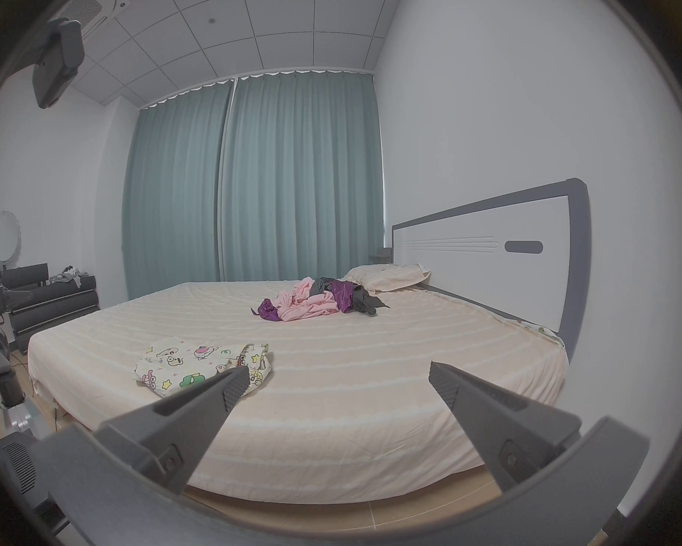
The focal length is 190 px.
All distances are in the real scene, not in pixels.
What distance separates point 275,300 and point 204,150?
2.125m

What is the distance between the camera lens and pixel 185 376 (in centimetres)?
26.6

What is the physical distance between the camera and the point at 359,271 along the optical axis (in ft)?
4.761

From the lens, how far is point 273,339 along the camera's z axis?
0.538 metres

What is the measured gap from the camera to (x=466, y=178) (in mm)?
755

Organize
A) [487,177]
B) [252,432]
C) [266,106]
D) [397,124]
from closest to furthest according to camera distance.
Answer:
[252,432], [487,177], [397,124], [266,106]

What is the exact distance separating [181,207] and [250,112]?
4.393 ft

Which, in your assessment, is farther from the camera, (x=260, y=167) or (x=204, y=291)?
(x=260, y=167)

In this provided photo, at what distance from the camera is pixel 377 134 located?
6.107 ft

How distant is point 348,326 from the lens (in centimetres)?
63.0

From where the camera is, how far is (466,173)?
74.9cm

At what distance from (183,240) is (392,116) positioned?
2544 mm

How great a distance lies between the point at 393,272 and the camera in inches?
45.64

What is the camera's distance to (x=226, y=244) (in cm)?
181.2

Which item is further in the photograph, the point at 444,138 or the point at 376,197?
the point at 376,197

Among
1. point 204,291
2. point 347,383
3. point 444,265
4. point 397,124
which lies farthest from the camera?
point 397,124

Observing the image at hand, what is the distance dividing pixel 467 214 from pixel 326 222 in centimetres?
138.9

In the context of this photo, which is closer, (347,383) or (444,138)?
(347,383)

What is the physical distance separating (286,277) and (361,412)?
1.781 metres

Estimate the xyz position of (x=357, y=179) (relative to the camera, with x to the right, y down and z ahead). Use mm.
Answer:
(183, -989, 1914)

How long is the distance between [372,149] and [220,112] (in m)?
1.847

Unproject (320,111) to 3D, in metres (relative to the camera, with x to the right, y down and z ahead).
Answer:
(-0.220, -1.794, 1.748)

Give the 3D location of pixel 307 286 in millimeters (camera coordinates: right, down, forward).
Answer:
(-157, 62, 877)
